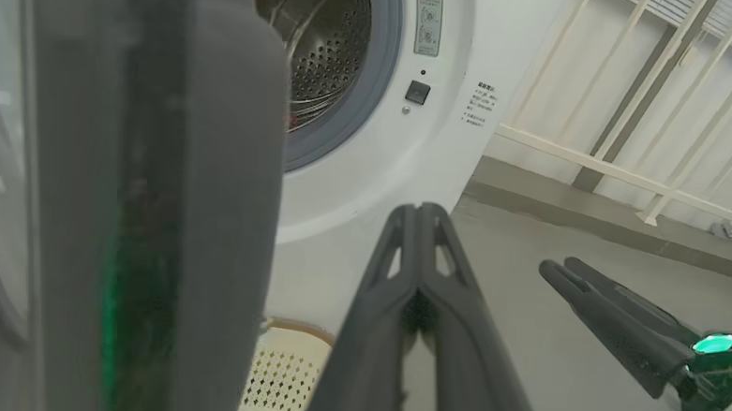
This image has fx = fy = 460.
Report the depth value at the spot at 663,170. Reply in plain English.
1.58 m or so.
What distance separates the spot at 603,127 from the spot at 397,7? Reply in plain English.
Somewhere around 1.39 m.
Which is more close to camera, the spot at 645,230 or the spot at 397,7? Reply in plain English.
The closer one is the spot at 397,7.
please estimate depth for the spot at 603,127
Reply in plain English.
Maybe 1.53 m.
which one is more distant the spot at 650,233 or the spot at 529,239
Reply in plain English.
I'd go with the spot at 650,233.
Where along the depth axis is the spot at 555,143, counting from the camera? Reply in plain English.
1.54 m or so.
